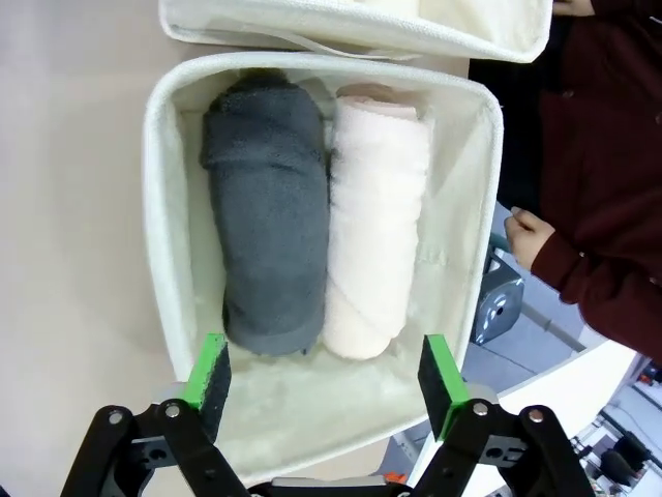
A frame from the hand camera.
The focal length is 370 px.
Comparing how far the spot at pixel (443,194) and the spot at pixel (220,120) are from the camera, the nearer is the spot at pixel (220,120).
The spot at pixel (166,267) and the spot at pixel (35,154) sit about 16.9 cm from each other.
Checking the spot at pixel (68,129) against the spot at pixel (192,395), the farther from the camera turns out to be the spot at pixel (68,129).
